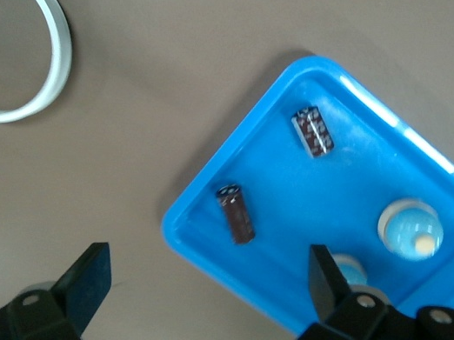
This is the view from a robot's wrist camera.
(1) Which way sideways should the electrolytic capacitor at (308, 122) move so that it sits halfway across the photo horizontally?
[a] left [b] right
Solution: [a] left
(2) The brown capacitor at (230, 196) stays where it is. Does the electrolytic capacitor at (308, 122) need to be moved left or right to reach it?
[a] left [b] right
Solution: [a] left
(3) In the image, is the brown capacitor at (230, 196) down or up with respect to the electrolytic capacitor at (308, 122)?
[a] up [b] down
Solution: [b] down
